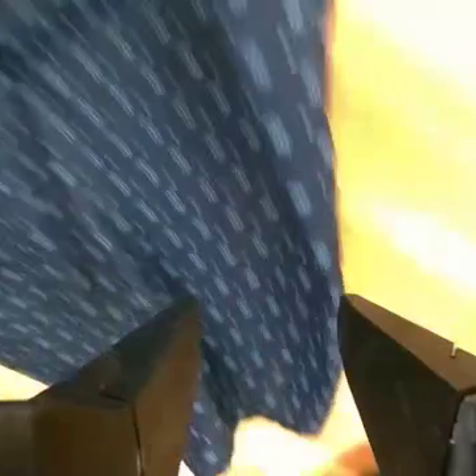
Prompt: Along the approach direction, how far must the gripper still advance to reach the dotted cloth at pixel (69, 150)? Use a full sentence.
Response: In the gripper's forward direction, the gap from the tips to the dotted cloth at pixel (69, 150) measures 7.8 centimeters.

Prompt: State the lateral offset of the dotted cloth at pixel (69, 150) with respect to the gripper tips. Use a full sentence.
Response: In the left-right direction, the dotted cloth at pixel (69, 150) is displaced from the claw by 7.6 centimeters left.

Prompt: how far up or down should you move the gripper, in its own frame, to line up on the dotted cloth at pixel (69, 150)? Use a full sentence.
Response: Seen from the wrist camera, the dotted cloth at pixel (69, 150) sits off the gripper axis vertically, at 2.9 centimeters up.

